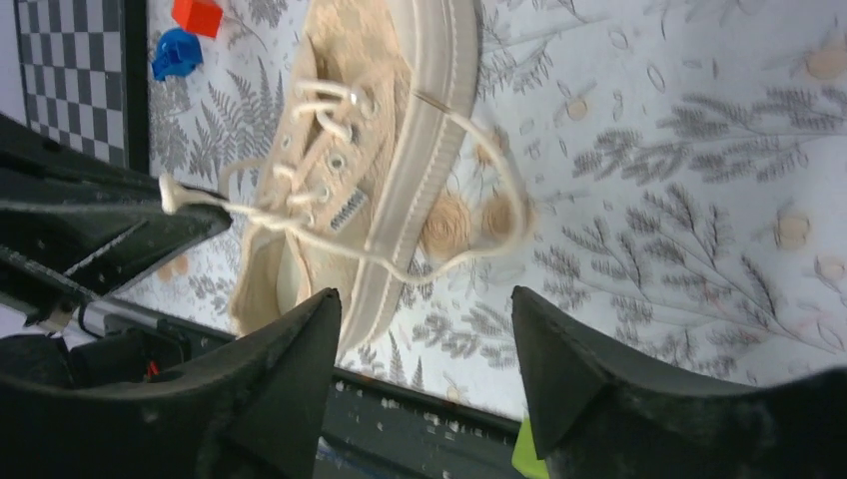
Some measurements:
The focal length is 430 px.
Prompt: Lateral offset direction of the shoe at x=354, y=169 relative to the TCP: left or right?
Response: Left

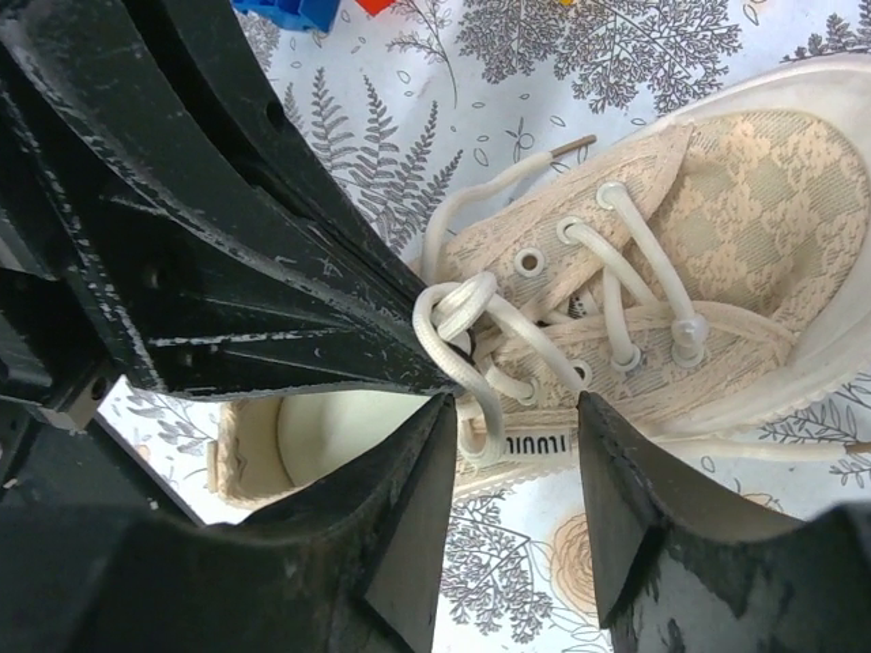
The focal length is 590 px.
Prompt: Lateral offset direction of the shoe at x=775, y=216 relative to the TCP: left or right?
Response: Right

